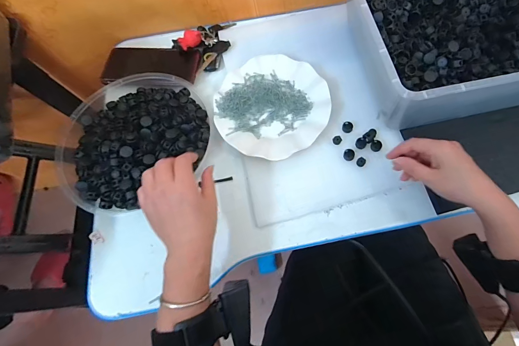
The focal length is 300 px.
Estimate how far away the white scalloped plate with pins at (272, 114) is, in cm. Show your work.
Endpoints: (213, 107), (331, 107)
True size ≈ 19.3 cm
Size in the image = 331 - 213 = 118 px
Distance = focal length · true size / size in the image = 300 · 19.3 / 118 = 49.1 cm
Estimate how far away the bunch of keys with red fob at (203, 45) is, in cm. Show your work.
Endpoints: (172, 46), (231, 46)
True size ≈ 10.8 cm
Size in the image = 231 - 172 = 59 px
Distance = focal length · true size / size in the image = 300 · 10.8 / 59 = 54.9 cm
